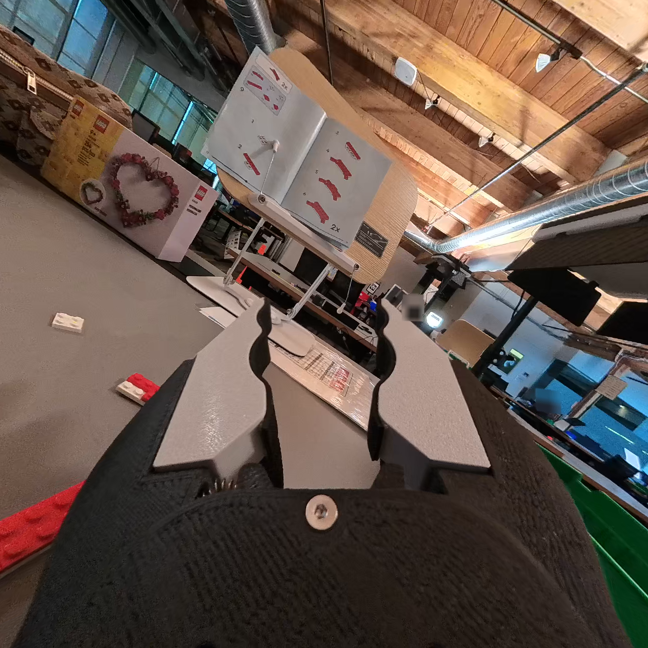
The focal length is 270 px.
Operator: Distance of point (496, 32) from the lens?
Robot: approx. 2.45 m
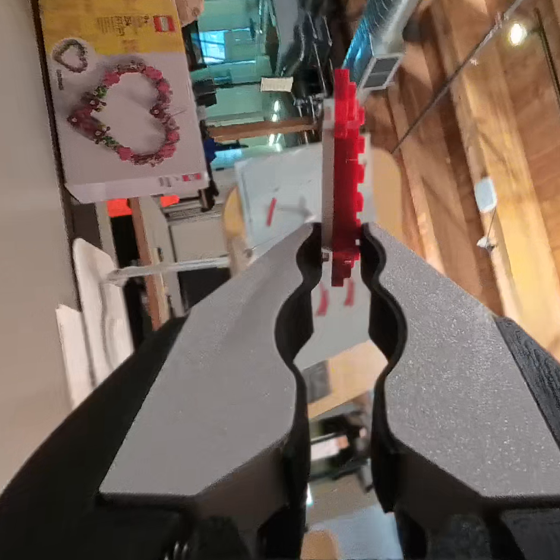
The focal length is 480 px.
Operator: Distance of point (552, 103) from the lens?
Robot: approx. 3.25 m
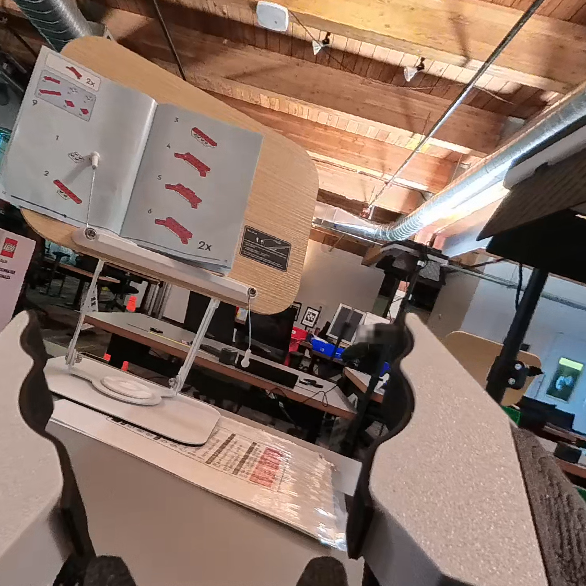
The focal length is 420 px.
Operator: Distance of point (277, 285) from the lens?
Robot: approx. 0.54 m
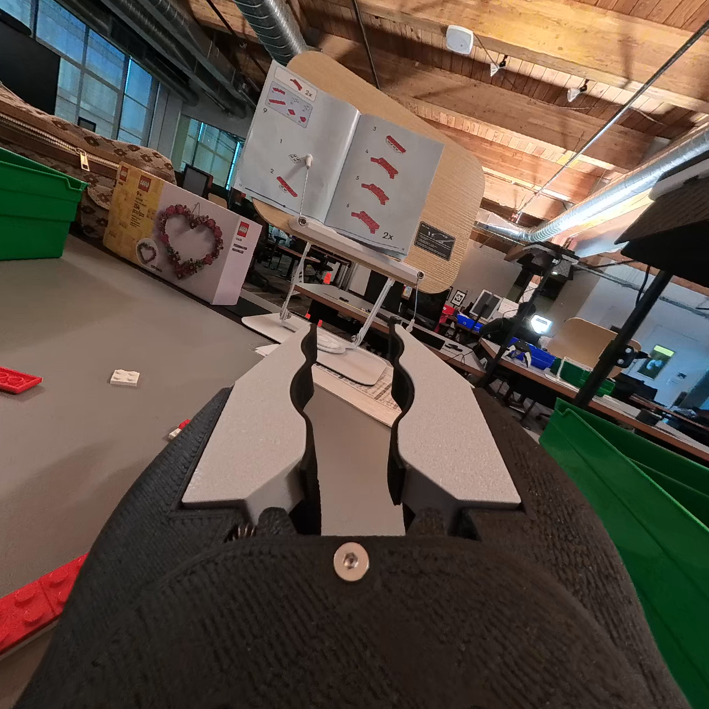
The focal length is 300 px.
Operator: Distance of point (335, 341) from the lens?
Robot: approx. 0.52 m
